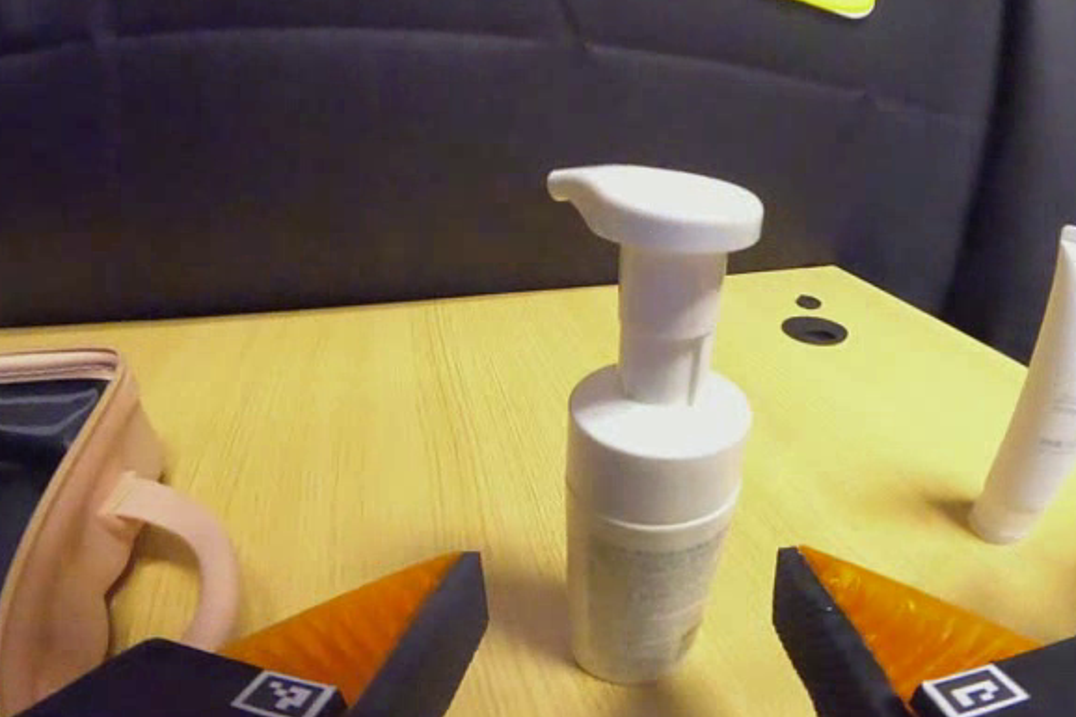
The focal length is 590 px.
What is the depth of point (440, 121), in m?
0.38
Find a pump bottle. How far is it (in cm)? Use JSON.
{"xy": [650, 444], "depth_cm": 11.4}
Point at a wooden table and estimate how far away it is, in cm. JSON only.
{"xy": [403, 427], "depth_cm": 31.3}
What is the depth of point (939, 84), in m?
0.56
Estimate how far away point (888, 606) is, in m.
0.10
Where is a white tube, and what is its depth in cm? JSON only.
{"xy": [1075, 378], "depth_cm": 18.8}
